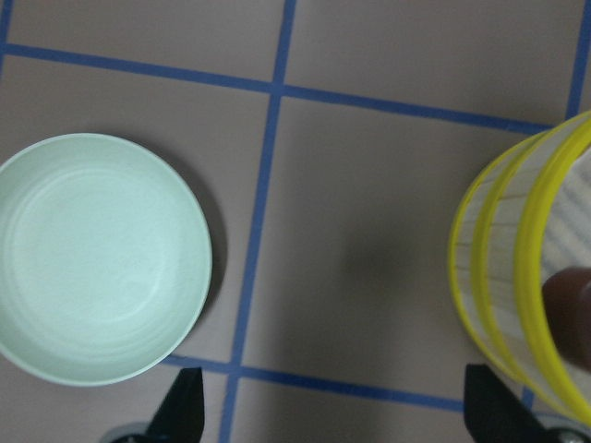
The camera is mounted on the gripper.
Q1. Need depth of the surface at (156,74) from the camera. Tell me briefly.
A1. Roughly 0.362 m.

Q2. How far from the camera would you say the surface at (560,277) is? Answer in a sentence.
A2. That's 0.262 m.

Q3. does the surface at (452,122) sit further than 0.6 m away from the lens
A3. Nope.

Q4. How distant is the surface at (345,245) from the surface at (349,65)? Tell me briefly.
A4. Somewhere around 0.151 m.

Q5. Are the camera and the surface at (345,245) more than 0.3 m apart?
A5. Yep.

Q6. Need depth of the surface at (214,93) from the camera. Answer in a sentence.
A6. That's 0.361 m.

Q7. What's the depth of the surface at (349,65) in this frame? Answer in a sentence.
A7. Its depth is about 0.359 m.

